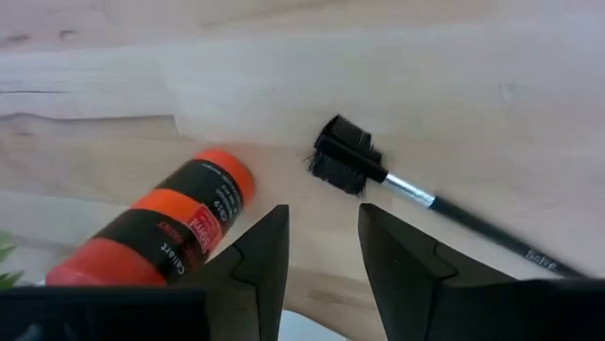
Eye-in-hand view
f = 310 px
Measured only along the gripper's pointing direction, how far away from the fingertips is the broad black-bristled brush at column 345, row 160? About 1.8 cm, forward only.
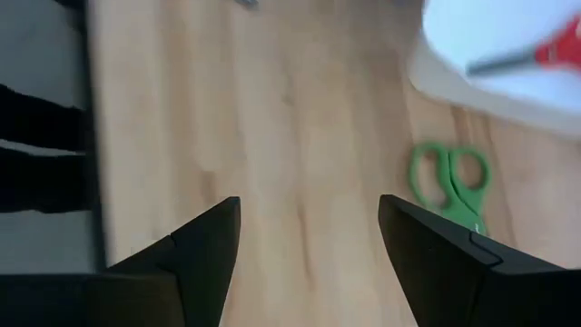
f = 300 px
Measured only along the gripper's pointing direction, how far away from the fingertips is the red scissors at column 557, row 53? About 12.4 cm, forward only.
